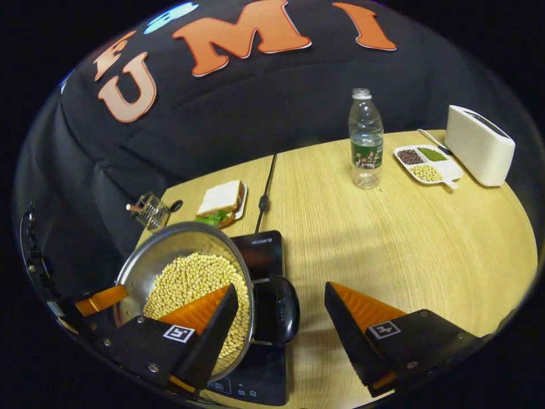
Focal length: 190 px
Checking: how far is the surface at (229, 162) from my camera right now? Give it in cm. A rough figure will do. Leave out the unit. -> 63
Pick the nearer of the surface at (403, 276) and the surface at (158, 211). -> surface at (403, 276)
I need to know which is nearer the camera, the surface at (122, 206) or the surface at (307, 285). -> surface at (307, 285)
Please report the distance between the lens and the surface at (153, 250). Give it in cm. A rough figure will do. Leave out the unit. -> 25
